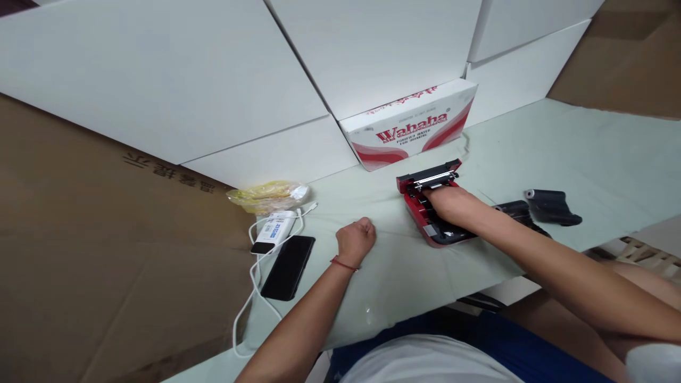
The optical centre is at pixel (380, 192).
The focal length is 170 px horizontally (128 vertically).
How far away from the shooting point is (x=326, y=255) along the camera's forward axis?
41.0cm

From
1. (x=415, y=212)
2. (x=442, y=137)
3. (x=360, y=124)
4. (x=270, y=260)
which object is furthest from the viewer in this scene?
(x=442, y=137)

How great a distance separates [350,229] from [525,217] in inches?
15.03

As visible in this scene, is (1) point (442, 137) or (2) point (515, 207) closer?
(2) point (515, 207)

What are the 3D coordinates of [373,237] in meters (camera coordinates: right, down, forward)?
(-0.015, 0.134, 0.376)

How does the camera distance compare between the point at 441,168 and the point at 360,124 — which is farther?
the point at 360,124

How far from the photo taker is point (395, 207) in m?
0.44

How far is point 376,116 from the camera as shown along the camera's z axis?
1.244ft

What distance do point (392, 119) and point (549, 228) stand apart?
1.481 ft

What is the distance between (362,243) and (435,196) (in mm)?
195

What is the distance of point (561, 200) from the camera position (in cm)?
35.5

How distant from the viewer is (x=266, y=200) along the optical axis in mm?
416

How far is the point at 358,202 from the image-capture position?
0.47 metres

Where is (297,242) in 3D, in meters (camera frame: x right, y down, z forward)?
(-0.212, 0.173, 0.432)

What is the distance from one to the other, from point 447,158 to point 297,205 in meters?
0.47

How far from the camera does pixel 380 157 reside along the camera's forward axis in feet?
1.58

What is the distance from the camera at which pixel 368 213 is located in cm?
44.2

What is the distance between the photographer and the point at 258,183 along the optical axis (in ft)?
1.53

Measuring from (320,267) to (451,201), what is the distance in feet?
1.19

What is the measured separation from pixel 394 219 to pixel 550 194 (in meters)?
0.35

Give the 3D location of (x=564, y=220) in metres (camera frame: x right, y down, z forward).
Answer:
(0.356, 0.074, 0.324)

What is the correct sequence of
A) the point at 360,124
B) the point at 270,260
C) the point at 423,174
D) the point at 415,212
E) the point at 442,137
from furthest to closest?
the point at 442,137 > the point at 270,260 > the point at 360,124 > the point at 415,212 > the point at 423,174
